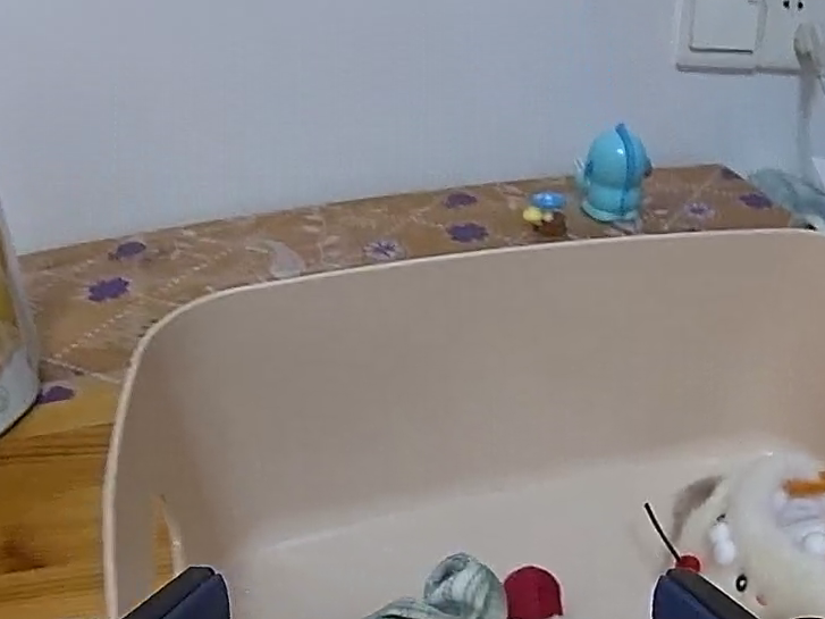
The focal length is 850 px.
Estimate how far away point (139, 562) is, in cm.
20.5
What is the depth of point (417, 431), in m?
0.339
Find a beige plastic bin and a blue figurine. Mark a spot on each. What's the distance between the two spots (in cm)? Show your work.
Beige plastic bin: pixel (334, 432), depth ≈ 32.8 cm
Blue figurine: pixel (612, 176), depth ≈ 58.7 cm
Gap across the image ≈ 23.3 cm
Depth gap = 58.7 - 32.8 = 25.9 cm
Straight-line distance = √(gap across the image² + depth gap²) = √(23.3² + 25.9²) = 34.8 cm
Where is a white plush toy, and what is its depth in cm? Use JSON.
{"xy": [757, 525], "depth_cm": 28.4}
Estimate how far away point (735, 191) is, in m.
0.664
